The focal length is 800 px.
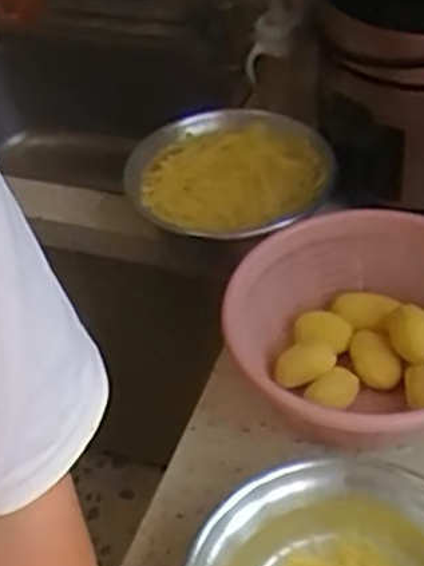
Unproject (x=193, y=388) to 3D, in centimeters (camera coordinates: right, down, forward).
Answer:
(-2.5, 14.4, 107.3)

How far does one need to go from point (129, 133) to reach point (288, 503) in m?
0.884

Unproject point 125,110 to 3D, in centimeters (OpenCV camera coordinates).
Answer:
(-13.7, -27.1, 137.7)

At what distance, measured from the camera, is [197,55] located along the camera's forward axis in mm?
1314

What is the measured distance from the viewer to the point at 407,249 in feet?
2.855

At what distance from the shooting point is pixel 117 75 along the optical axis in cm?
136.8

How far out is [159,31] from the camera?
4.380 feet

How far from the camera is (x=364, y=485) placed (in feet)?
2.259

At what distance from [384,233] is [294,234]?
0.097 meters

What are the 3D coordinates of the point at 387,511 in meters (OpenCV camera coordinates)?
(0.155, 0.202, 0.679)

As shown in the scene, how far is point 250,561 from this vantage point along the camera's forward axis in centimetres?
70.3

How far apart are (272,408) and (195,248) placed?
0.882 feet

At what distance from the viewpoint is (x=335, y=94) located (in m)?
0.971

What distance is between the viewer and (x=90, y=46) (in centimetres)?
137.3

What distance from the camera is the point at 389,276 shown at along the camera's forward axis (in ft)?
2.920
